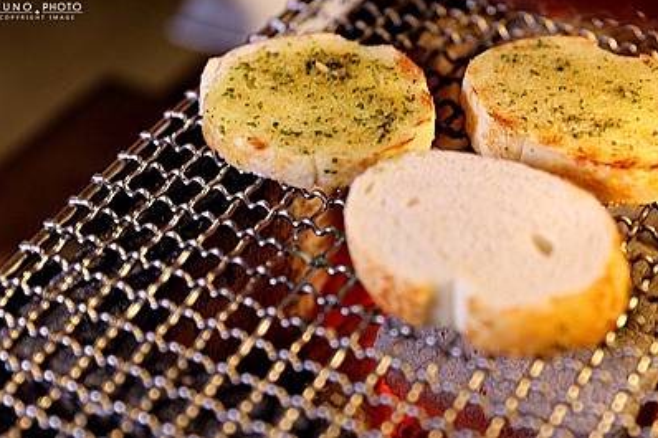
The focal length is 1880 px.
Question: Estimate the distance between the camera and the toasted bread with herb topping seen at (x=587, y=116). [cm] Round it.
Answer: 61 centimetres

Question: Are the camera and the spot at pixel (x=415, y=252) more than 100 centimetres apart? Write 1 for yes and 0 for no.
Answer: 0

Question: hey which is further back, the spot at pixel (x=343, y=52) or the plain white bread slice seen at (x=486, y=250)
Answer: the spot at pixel (x=343, y=52)

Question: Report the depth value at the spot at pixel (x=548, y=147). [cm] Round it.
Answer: 59 centimetres

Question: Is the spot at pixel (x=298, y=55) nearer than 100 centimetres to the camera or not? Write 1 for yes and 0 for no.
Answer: 1

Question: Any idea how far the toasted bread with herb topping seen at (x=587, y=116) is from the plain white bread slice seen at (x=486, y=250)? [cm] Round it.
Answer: 8 centimetres

